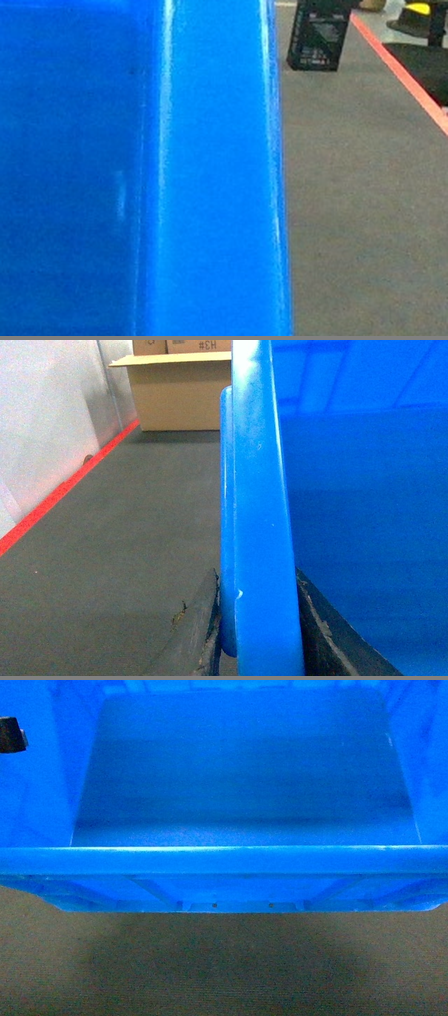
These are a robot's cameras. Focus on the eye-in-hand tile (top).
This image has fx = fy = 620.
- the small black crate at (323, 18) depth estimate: 102.8 cm
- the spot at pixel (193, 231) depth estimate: 7.7 cm
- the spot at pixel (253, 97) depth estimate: 8.7 cm
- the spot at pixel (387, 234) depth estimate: 65.7 cm
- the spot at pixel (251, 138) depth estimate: 8.4 cm
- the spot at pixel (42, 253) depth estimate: 23.6 cm
